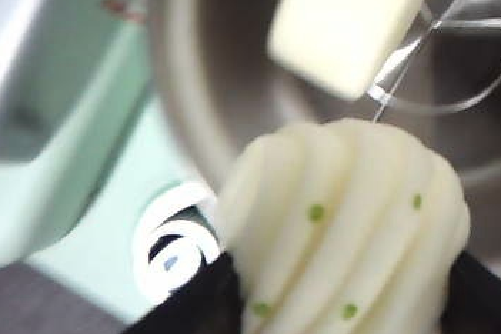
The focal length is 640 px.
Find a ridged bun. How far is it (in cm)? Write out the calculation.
Location: (343, 263)
Edge pixels: (240, 279), (467, 242)
Apparent span = √((467 − 240)² + (279 − 242)²) = 230 px
Actual span ≈ 4.1 cm
Depth = focal length × actual span ÷ apparent span = 640 × 4.1 ÷ 230 = 11.4 cm
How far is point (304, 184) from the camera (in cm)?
11.6
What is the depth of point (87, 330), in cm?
33.3
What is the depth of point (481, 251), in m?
0.177
